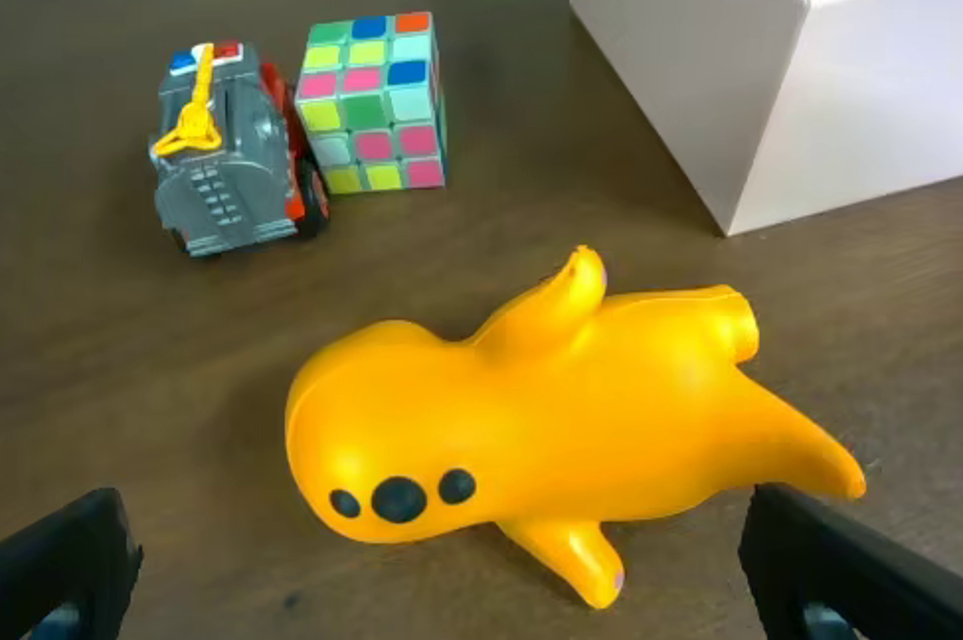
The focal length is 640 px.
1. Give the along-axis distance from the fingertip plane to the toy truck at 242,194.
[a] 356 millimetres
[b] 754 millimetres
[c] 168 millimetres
c
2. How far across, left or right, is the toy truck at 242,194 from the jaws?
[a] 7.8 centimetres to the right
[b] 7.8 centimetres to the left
b
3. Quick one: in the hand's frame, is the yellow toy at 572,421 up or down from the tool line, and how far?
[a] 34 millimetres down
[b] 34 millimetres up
a
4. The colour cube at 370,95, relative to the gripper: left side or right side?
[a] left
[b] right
a
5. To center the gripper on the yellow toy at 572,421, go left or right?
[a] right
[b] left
a
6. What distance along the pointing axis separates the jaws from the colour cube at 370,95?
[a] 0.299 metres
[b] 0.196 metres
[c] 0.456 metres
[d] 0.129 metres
b
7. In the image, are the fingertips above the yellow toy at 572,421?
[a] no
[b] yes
a
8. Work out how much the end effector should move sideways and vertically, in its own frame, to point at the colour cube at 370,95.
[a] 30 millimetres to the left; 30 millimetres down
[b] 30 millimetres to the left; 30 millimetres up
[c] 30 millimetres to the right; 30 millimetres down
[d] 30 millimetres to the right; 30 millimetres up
b
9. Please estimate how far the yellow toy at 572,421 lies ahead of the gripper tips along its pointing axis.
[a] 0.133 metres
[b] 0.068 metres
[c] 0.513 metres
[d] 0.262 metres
b
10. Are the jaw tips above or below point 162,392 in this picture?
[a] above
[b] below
b
